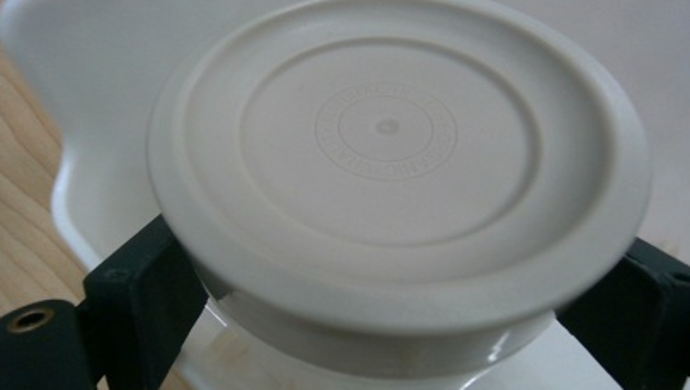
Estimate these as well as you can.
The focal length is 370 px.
(1) please estimate depth for the point at x=580, y=375
Solution: 12.5 cm
(2) please estimate depth for the point at x=513, y=159
Solution: 7.2 cm
(3) please estimate depth for the bin wall @ x=87, y=62
Solution: 9.7 cm
(4) please estimate depth for the white-lidded jar @ x=391, y=135
Solution: 7.6 cm
